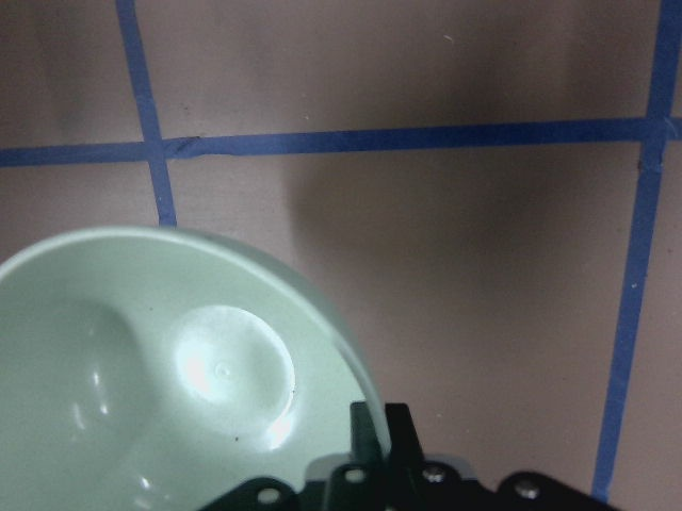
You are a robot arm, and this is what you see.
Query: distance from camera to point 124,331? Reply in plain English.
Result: In camera coordinates, point 124,331 has a depth of 198 millimetres.
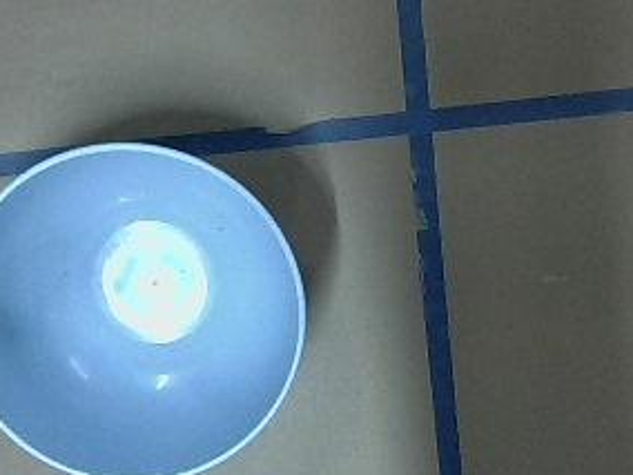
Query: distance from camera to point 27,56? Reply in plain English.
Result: In camera coordinates, point 27,56 has a depth of 430 millimetres.
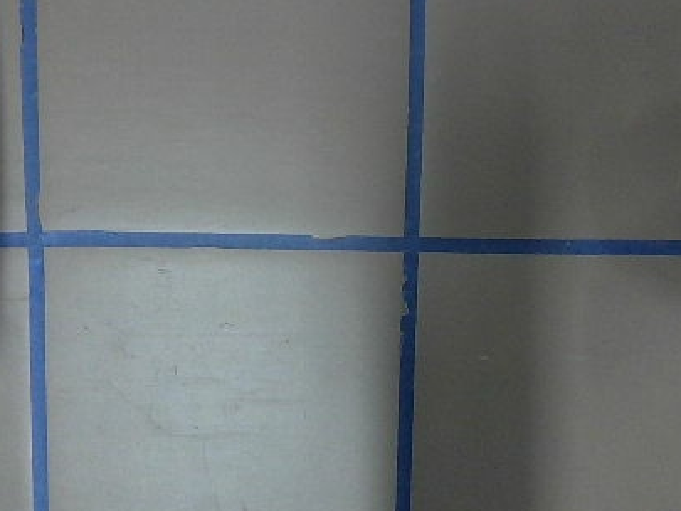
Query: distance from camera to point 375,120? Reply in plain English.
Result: In camera coordinates, point 375,120 has a depth of 493 millimetres.
